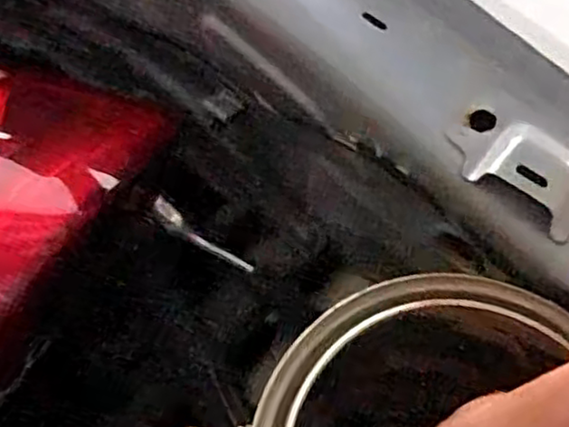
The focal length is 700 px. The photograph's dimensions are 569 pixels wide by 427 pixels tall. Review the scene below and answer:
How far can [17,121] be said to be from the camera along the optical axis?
465mm

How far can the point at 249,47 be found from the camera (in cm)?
37.2

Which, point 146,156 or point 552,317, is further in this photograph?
point 146,156

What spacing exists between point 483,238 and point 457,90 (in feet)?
0.235

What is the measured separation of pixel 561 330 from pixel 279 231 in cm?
23.9

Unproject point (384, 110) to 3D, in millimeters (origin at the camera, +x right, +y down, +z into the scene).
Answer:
(49, -50, 336)

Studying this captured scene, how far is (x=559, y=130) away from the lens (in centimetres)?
30.8

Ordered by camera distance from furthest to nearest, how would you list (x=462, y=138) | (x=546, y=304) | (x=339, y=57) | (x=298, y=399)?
1. (x=339, y=57)
2. (x=462, y=138)
3. (x=546, y=304)
4. (x=298, y=399)

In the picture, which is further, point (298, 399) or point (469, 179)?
point (469, 179)

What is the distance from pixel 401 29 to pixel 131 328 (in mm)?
260

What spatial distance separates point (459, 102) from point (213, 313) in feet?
0.765

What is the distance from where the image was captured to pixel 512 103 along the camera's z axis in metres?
0.313

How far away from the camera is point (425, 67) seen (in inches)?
13.02

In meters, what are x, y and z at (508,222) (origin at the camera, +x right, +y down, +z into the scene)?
(0.095, 0.004, 0.289)

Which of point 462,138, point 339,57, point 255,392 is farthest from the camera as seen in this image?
point 255,392

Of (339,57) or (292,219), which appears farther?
(292,219)

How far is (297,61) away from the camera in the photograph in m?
0.358

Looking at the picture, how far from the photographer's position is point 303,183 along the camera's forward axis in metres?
0.481

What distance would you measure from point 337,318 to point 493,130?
0.375ft

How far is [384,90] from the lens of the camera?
0.337m

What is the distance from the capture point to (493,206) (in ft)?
0.951

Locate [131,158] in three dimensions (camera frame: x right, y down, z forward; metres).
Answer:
(-0.100, -0.036, 0.482)

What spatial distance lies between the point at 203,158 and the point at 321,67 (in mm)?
157
